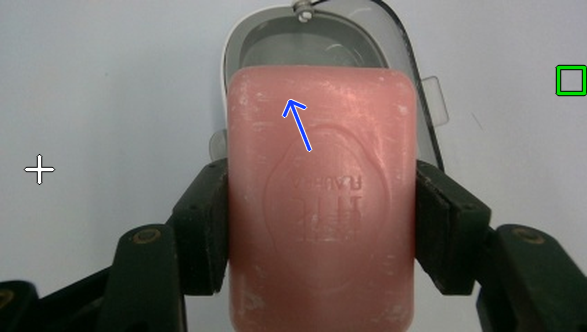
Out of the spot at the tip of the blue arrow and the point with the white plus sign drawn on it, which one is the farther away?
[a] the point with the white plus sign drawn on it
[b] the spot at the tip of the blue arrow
a
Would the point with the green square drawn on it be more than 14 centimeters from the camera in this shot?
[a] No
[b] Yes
b
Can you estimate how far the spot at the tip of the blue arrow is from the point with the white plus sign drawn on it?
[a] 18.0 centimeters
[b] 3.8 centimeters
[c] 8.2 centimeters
a
